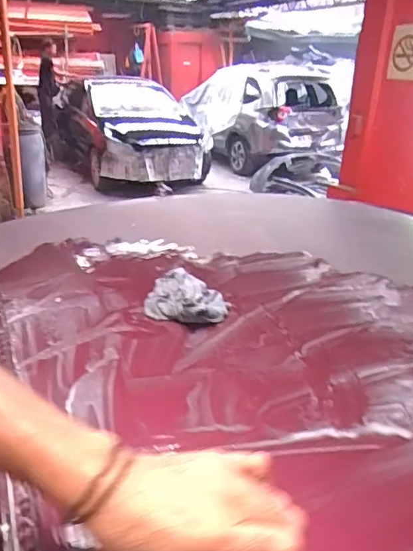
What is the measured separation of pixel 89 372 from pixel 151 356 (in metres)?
0.073

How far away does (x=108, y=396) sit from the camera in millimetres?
525

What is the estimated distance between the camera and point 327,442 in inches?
18.29

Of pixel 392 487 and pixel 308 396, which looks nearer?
pixel 392 487

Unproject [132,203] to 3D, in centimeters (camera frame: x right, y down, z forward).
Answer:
(-20.3, -19.6, 140.3)

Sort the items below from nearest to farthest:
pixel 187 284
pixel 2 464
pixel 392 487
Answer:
pixel 2 464
pixel 392 487
pixel 187 284

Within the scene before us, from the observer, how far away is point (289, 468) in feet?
1.414

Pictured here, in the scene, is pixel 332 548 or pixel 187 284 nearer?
pixel 332 548

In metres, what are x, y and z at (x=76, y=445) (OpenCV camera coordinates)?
(-0.087, 0.114, 0.329)

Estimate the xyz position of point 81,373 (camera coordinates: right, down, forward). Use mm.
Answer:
(-141, 111, 559)

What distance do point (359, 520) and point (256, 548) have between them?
0.445ft

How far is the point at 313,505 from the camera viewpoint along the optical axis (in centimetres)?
40.0

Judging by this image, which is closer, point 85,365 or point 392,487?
point 392,487

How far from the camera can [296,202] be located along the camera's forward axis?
54.92 inches

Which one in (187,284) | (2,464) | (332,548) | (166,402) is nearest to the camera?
(2,464)

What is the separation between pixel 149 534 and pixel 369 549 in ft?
0.587

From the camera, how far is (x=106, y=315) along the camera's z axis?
667 mm

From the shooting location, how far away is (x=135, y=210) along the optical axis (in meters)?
1.400

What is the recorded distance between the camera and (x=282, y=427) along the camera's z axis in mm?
479

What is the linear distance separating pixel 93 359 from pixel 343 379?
281 mm

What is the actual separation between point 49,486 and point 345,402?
313 mm

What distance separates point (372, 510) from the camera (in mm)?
403

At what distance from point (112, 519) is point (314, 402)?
0.267 metres
